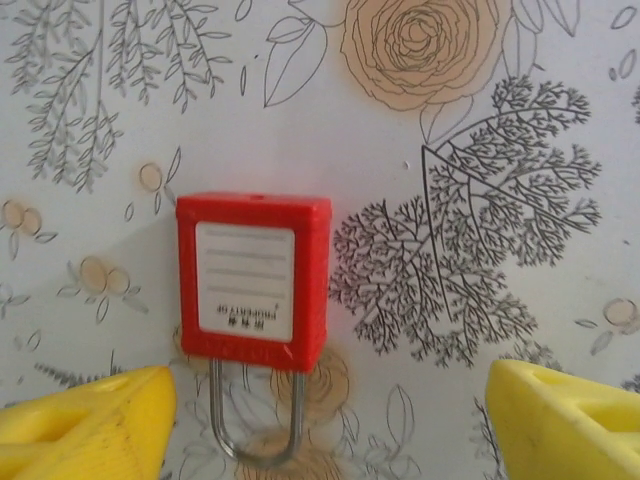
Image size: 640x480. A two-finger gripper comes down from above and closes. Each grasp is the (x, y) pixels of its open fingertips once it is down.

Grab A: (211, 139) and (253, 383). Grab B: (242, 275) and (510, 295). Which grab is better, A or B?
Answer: A

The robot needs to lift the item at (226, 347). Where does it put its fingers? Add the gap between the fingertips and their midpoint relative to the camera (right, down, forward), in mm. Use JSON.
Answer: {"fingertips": [[175, 263], [365, 280]], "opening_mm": 59, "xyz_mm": [-17, 9, 116]}

